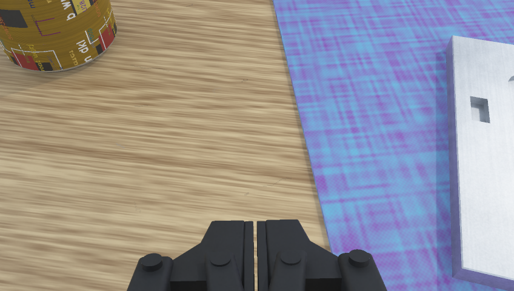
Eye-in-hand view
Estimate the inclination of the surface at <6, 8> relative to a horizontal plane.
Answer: around 90 deg
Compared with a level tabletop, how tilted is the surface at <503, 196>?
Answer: around 0 deg
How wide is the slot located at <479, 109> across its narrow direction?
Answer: around 0.3 inches
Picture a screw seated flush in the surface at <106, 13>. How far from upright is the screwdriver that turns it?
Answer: around 90 deg
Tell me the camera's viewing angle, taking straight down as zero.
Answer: around 38 deg
